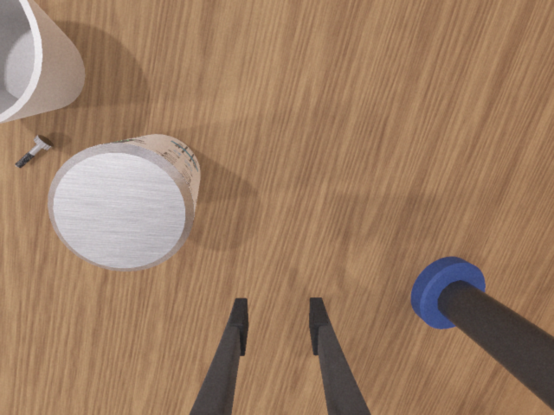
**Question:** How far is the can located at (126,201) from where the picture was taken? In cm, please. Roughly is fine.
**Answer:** 14 cm.

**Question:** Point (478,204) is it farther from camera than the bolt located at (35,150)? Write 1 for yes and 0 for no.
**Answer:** 1

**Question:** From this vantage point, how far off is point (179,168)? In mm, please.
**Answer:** 153 mm.

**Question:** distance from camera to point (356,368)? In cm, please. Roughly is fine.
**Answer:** 37 cm.

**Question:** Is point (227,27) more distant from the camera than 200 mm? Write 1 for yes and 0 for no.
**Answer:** 1

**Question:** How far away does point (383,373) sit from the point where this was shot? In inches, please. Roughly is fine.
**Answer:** 15 in.

